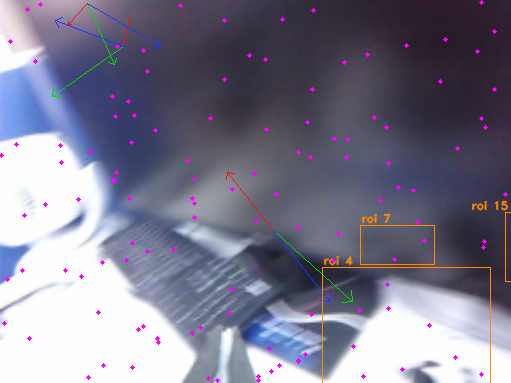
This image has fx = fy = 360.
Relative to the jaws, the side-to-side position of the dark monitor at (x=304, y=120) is 4 cm right.
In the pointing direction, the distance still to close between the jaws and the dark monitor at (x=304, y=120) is 26 cm.
